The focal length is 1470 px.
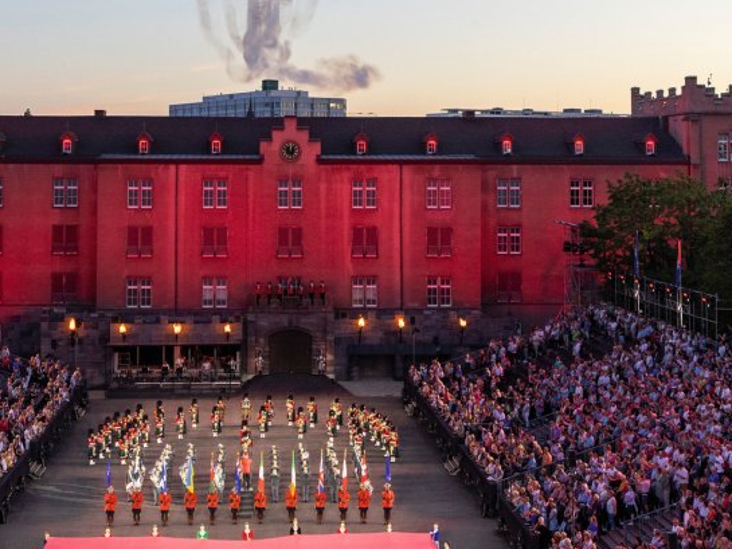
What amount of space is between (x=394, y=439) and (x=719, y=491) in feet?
67.7

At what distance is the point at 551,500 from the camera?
139 ft

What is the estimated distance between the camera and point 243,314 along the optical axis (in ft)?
260

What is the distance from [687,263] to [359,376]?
727 inches

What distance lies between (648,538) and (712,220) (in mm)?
33474

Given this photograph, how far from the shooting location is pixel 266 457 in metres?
57.7

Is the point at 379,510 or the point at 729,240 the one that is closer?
the point at 379,510

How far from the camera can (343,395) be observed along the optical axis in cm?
7441

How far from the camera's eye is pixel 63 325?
7776 cm

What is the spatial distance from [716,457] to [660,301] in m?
30.3

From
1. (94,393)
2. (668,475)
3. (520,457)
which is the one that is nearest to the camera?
(668,475)

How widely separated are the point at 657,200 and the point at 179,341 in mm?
25878

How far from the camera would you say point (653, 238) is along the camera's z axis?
73692 millimetres

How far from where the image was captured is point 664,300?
70184 millimetres

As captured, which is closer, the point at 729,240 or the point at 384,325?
the point at 729,240

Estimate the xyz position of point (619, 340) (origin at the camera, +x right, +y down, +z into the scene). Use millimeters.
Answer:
(10773, 2798, 62927)

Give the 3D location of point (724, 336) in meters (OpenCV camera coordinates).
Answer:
(13.61, 2.35, 56.43)

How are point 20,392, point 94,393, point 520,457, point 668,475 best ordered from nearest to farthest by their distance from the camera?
point 668,475 → point 520,457 → point 20,392 → point 94,393

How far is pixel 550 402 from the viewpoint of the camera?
57.0m

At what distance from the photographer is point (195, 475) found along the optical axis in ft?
179

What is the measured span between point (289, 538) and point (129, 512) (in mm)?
7990

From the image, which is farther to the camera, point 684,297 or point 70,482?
point 684,297

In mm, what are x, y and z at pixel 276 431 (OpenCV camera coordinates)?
(-3964, 6913, 64394)
